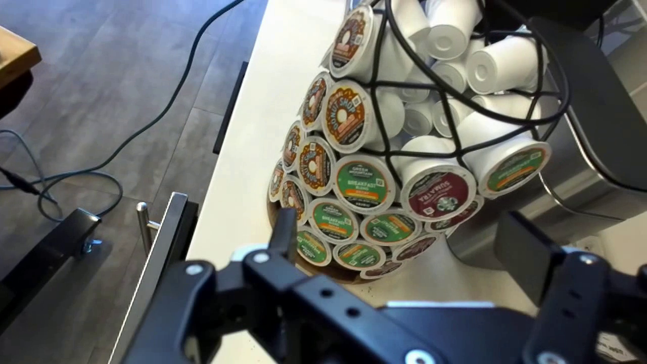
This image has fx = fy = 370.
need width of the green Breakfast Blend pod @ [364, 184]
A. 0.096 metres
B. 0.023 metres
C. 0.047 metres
C
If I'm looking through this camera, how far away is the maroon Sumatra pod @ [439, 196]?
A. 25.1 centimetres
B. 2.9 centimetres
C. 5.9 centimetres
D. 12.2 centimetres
A
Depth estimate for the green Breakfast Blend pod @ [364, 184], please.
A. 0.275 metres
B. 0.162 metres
A
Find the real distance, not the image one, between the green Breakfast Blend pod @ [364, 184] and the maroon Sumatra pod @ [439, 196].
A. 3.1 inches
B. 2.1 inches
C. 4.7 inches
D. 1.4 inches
B
